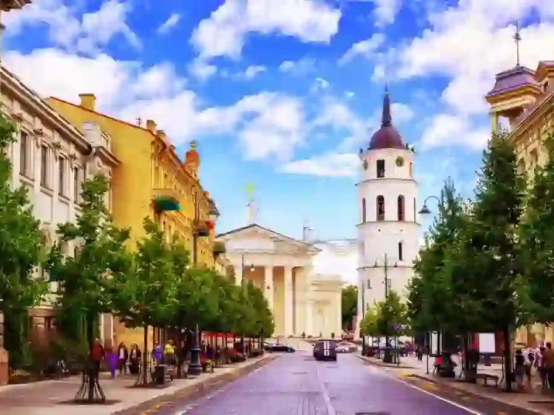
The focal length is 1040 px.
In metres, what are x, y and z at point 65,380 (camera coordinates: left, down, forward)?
(7.94, 6.50, 38.74)

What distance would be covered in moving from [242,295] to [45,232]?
37.7 metres

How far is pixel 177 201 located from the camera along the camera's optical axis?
62893mm

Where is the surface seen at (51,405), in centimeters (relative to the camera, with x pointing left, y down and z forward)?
(543, 476, 2482)

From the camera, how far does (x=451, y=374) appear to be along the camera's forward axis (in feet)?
151

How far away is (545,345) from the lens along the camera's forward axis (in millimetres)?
40739

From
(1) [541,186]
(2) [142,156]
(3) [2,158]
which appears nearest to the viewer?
(3) [2,158]

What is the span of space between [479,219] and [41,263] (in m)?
17.1

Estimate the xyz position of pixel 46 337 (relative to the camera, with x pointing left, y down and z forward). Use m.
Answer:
(8.98, 5.08, 40.16)

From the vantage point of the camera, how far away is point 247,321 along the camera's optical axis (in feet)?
254

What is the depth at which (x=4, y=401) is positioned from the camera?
84.9 feet

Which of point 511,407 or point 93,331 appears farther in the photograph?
point 93,331

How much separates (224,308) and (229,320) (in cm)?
356

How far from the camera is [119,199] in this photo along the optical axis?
193ft

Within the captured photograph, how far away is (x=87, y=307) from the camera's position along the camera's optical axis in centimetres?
2906

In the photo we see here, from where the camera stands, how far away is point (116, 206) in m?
59.0

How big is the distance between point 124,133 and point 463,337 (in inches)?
924

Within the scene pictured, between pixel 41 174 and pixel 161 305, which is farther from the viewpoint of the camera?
pixel 41 174

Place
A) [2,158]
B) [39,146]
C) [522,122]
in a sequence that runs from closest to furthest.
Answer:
[2,158], [39,146], [522,122]

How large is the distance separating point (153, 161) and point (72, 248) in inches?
560

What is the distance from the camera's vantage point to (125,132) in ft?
192

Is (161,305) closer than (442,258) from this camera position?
Yes

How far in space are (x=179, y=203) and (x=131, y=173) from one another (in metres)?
9.49
